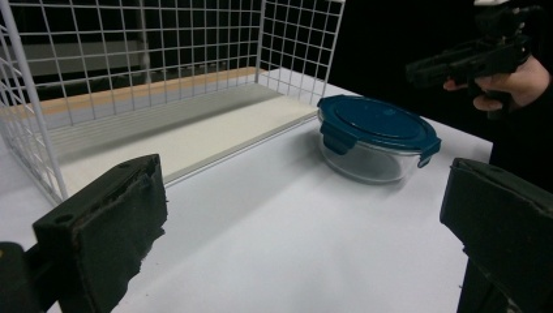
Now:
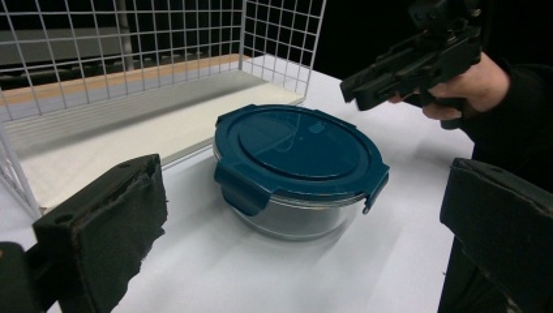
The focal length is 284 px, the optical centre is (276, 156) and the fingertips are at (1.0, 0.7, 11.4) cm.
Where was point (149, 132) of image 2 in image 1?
[171, 142]
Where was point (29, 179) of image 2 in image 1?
[66, 185]
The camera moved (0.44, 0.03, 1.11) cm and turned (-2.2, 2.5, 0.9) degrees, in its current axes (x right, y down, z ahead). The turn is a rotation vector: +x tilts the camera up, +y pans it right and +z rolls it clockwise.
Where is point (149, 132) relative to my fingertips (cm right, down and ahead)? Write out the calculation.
In image 1: (171, 142)
Lens distortion: small
Corrected for the turn = (171, 142) rotated by (2.2, -2.5, -0.9) degrees = (156, 132)
Disparity in x = 156 - 149 = 7 px, too small to triangulate
Estimated depth ≈ 32.5 cm
Right of the camera ≈ -14.7 cm
Down from the camera ≈ -2.8 cm
Offset = (right, down, depth) - fingertips = (-14.7, -2.8, 32.5) - (1.0, 0.7, 11.4) = (-15.7, -3.5, 21.1) cm
Would closing now pinch that exact spot? no
